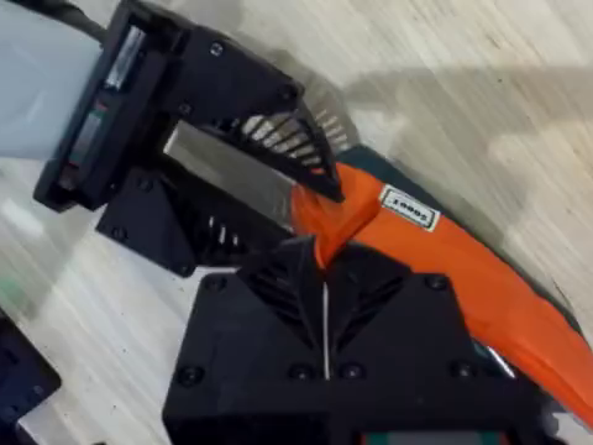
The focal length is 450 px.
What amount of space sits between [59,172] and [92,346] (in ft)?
0.787

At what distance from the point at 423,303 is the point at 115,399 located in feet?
1.165

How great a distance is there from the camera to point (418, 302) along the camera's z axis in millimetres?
132

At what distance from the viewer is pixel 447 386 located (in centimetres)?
10.3

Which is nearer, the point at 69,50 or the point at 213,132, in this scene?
the point at 69,50

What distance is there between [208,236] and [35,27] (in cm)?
10.9

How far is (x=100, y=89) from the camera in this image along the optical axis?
18.7cm

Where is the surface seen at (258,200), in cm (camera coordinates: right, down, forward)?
(-2.7, -1.6, 33.1)

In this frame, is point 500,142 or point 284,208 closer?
point 500,142

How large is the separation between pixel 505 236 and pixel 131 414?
339 millimetres

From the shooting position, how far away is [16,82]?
167 millimetres

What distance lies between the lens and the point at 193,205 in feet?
0.714

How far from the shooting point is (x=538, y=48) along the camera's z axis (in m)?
0.270

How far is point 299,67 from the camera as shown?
30.3cm

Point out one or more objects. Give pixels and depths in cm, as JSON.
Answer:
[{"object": "small white label", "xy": [405, 209], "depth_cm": 26.2}]

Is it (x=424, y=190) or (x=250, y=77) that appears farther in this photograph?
(x=424, y=190)

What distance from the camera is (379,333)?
12.2cm

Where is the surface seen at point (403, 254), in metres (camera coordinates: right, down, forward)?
(0.057, 0.017, 0.237)
